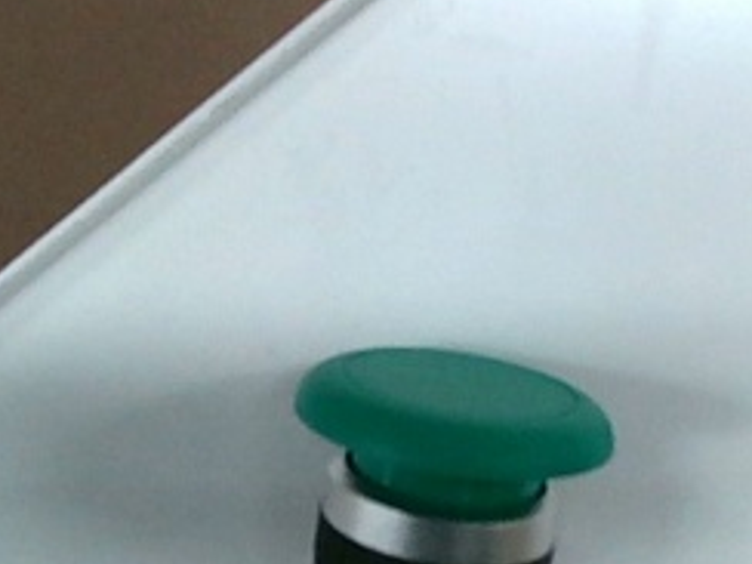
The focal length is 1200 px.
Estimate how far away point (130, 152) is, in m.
0.242
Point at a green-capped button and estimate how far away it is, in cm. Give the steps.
Position in the image: (451, 433)
Edges: (300, 413), (608, 457)
Size in the image = √((608 - 300)² + (457 - 413)²) = 311 px
Actual size ≈ 3.9 cm
Distance from the camera = focal length × actual size / size in the image = 1200 × 3.9 / 311 = 15.0 cm
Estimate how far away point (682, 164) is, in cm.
19.4
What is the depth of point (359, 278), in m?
0.199
